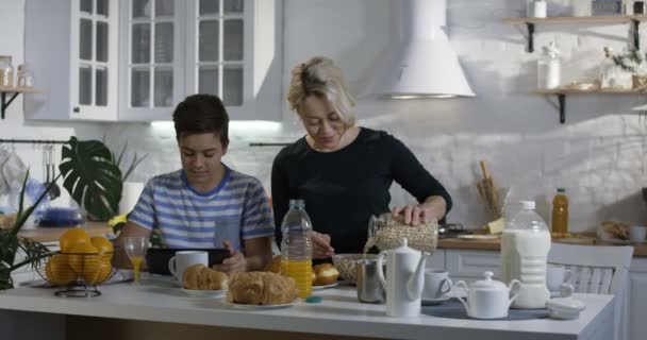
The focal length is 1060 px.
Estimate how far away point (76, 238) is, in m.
2.791
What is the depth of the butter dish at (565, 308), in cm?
242.0
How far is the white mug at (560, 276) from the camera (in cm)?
276.6
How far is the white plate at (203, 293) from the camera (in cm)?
277.5
